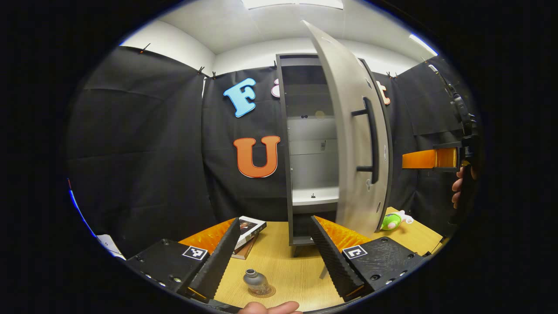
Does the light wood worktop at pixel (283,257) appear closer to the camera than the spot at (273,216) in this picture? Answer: yes
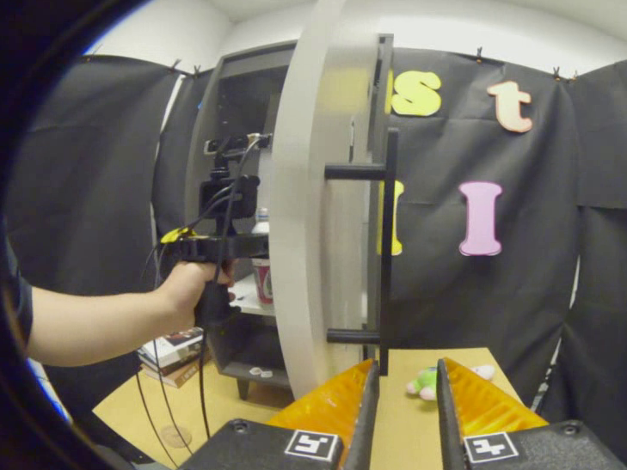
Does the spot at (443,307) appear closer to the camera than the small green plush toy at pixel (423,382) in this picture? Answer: no
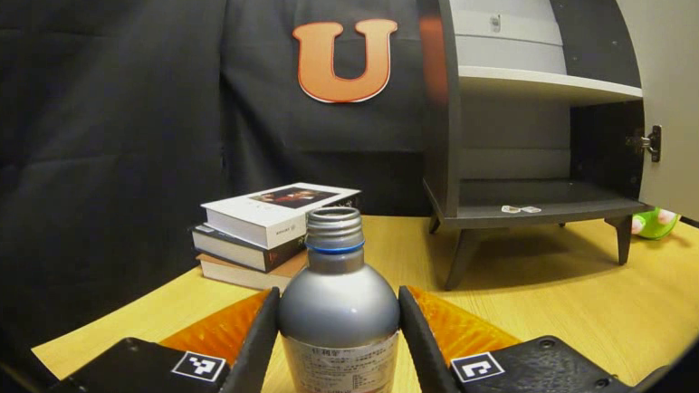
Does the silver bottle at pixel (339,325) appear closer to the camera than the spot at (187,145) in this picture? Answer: yes
